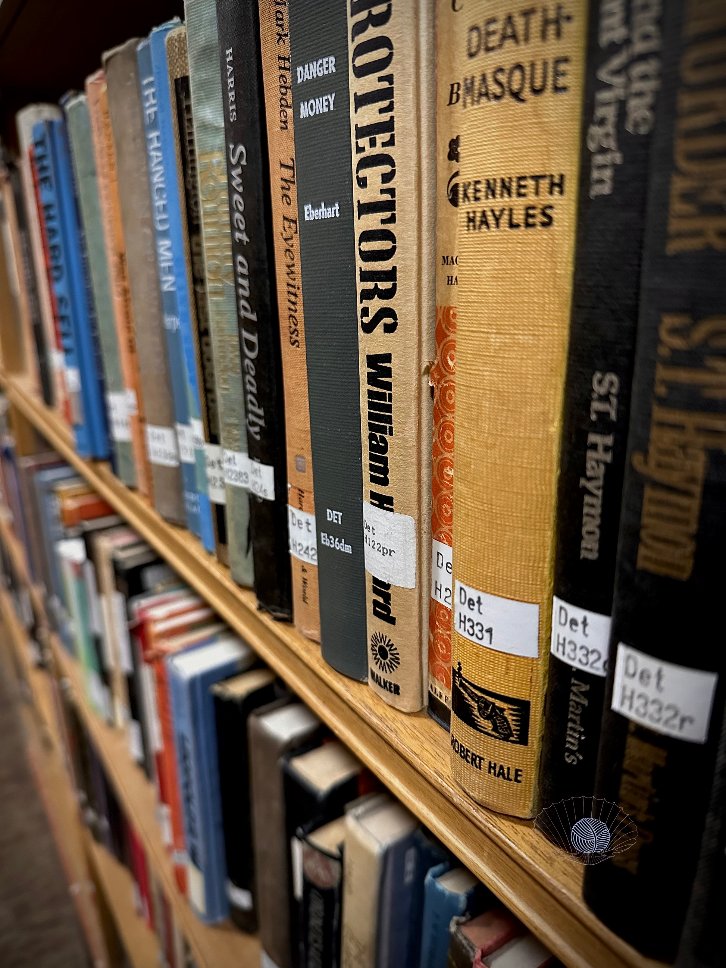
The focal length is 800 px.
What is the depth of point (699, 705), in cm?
17.8
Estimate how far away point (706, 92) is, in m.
0.159
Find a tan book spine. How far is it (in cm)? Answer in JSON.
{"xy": [117, 268], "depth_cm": 38.3}
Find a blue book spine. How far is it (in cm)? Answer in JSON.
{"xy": [180, 269], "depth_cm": 32.2}
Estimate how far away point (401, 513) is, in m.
0.234
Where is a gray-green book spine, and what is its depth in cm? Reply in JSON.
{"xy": [100, 280], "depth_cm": 41.2}
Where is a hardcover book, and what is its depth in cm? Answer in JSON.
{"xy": [197, 275], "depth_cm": 30.6}
